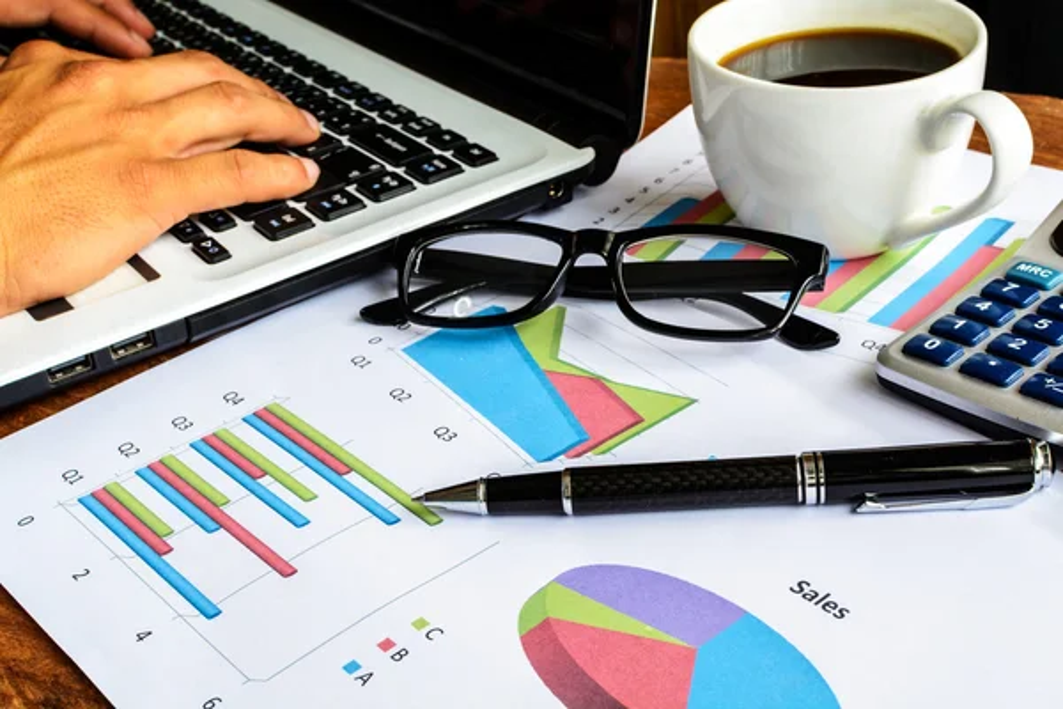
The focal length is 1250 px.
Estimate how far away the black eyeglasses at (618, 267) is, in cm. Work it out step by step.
Opposite edges: (360, 311), (837, 338)
True size parallel to the image plane ≈ 22.5 cm
Apparent size = √((837 - 360)² + (338 - 311)²) = 478 px
Depth = focal length × true size / apparent size = 1250 × 22.5 / 478 = 58.8 cm
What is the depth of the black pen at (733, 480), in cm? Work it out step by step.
Opposite edges: (417, 500), (1053, 472)
True size parallel to the image plane ≈ 23.2 cm
Apparent size = √((1053 - 417)² + (500 - 472)²) = 637 px
Depth = focal length × true size / apparent size = 1250 × 23.2 / 637 = 45.5 cm
